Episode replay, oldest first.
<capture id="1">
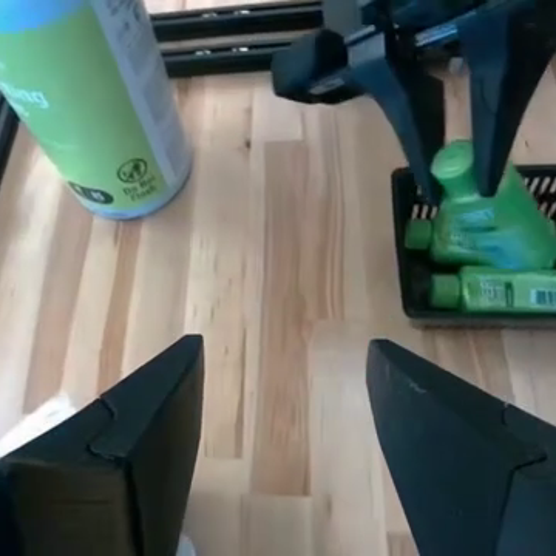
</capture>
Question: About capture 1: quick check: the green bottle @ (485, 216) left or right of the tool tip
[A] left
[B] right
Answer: B

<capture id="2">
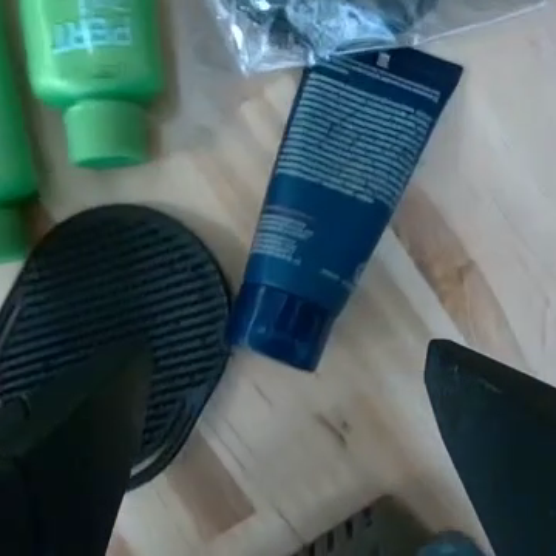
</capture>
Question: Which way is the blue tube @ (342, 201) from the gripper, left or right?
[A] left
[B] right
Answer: B

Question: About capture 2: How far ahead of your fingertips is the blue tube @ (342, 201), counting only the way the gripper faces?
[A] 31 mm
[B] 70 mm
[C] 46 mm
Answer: C

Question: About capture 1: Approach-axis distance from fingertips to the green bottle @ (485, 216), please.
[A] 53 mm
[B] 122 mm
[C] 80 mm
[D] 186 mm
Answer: D

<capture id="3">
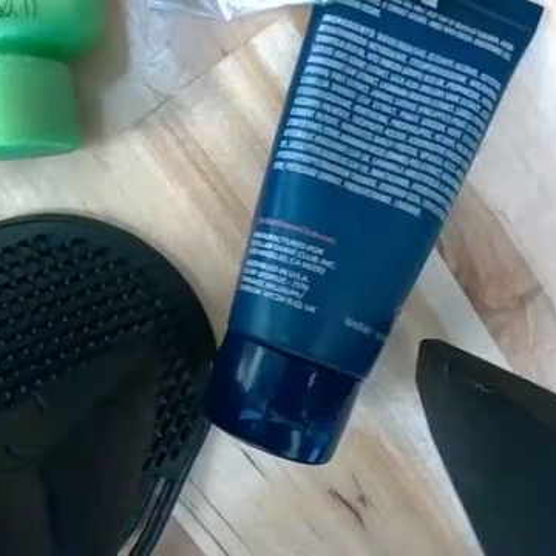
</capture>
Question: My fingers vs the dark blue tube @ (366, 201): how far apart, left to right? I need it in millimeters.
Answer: 13 mm right

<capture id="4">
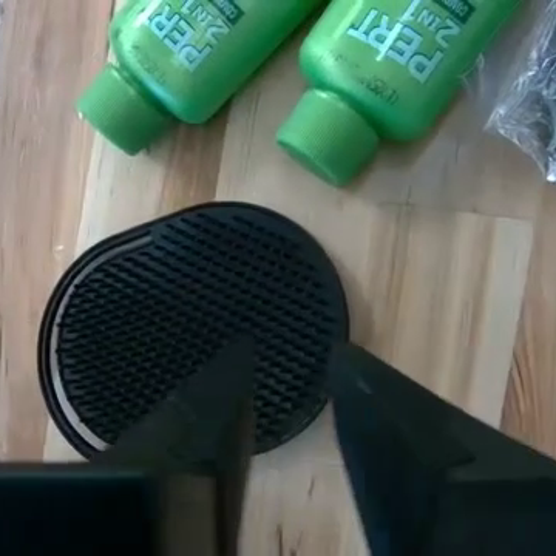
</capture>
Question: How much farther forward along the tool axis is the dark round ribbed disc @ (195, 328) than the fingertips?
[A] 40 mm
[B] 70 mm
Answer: A

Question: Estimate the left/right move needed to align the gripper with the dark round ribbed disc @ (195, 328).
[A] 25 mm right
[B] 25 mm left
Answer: B

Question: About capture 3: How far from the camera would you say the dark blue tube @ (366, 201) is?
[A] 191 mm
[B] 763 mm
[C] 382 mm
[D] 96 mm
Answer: D

